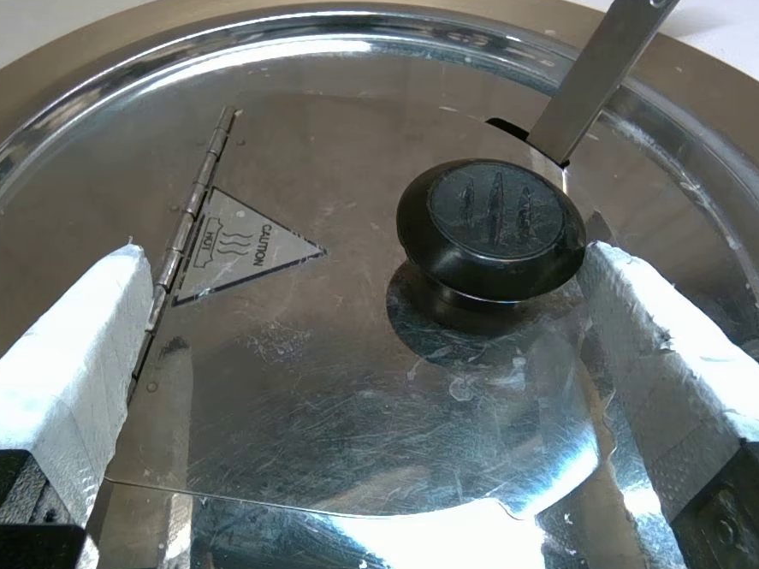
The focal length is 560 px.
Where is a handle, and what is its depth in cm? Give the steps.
Position in the image: (599, 64)
Edge pixels: (586, 45), (627, 73)
Size in pixels = √((627 − 586)² + (73 − 45)²) = 50 px
Actual size ≈ 1.5 cm
Distance = focal length × actual size ÷ size in pixels = 560 × 1.5 ÷ 50 = 16.8 cm
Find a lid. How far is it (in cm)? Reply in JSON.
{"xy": [316, 407], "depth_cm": 12.8}
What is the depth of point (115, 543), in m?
0.11
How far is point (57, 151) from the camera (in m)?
0.18
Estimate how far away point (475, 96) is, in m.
0.19
